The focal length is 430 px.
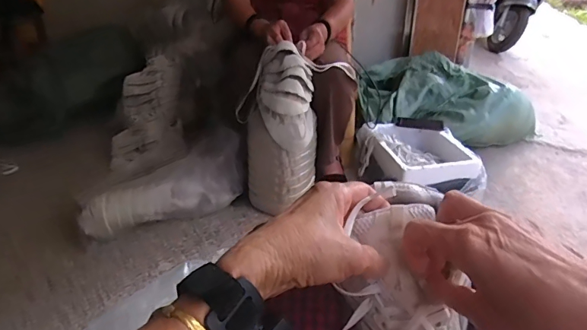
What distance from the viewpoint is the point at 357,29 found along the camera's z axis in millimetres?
2080

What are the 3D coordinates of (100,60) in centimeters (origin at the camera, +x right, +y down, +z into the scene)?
(-99.1, -53.7, 220.3)

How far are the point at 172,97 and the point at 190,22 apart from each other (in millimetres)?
303

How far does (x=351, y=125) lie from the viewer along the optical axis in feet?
4.95

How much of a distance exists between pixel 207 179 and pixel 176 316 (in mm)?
1061

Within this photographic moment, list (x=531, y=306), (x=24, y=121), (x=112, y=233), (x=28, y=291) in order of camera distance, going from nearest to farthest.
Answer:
(x=531, y=306) < (x=28, y=291) < (x=112, y=233) < (x=24, y=121)

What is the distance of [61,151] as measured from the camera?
154.8 cm

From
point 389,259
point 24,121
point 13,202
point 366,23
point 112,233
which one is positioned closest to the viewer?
point 389,259

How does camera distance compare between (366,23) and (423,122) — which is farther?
(366,23)

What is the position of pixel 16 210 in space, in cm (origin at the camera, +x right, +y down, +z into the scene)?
(-84.8, 13.8, 131.1)

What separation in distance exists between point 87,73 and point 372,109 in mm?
1525

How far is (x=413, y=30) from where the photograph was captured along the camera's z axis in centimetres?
195.0

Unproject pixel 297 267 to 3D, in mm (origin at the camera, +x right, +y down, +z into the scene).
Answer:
(3, 66, 277)

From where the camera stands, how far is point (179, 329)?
0.23m

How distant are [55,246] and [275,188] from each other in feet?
2.02

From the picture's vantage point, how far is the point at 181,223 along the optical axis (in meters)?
1.27

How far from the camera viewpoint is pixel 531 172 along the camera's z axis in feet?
5.25

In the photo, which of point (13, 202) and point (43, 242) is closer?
point (43, 242)

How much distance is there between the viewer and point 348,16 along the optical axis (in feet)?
4.32

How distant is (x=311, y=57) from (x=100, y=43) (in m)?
1.47

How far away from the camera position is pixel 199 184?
4.126ft

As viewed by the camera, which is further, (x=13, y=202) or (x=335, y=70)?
(x=13, y=202)

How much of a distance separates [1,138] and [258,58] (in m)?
1.13
